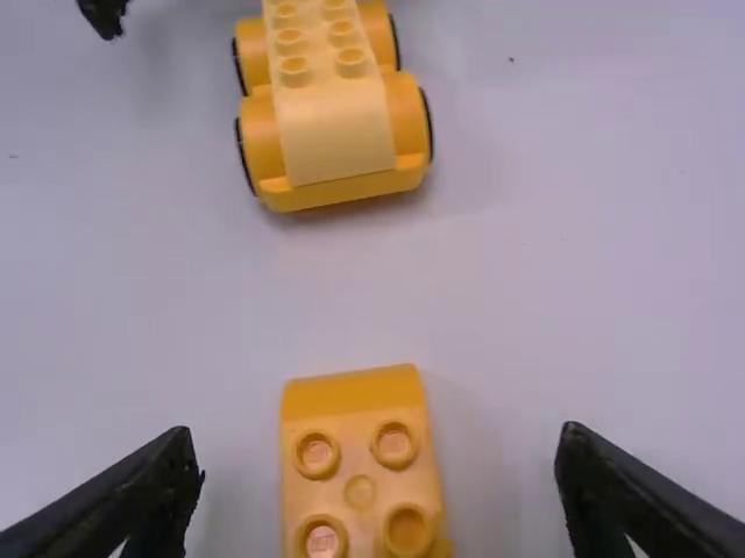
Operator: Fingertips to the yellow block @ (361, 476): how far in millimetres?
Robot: 7
